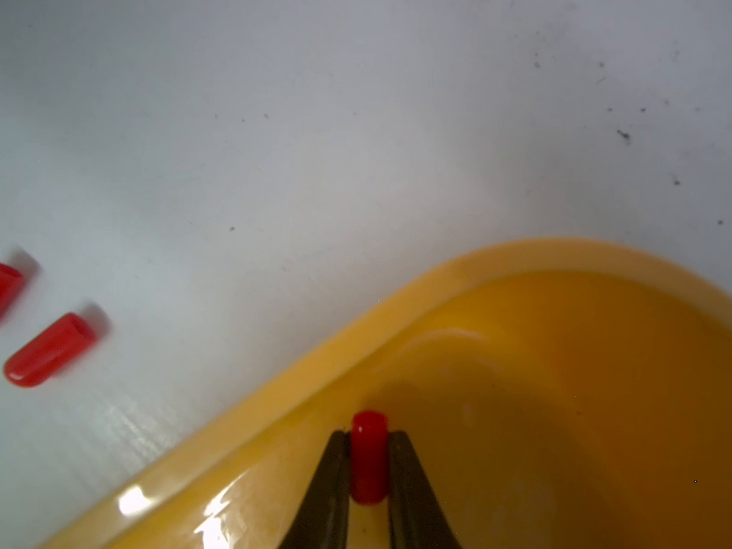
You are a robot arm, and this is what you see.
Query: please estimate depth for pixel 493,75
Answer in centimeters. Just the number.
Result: 13
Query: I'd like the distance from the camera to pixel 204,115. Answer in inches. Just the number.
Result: 5
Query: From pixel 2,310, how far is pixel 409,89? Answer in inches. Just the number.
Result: 7
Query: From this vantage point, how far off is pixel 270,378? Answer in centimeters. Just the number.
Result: 11
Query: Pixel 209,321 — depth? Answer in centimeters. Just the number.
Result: 11
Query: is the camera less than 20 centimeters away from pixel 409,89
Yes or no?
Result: yes
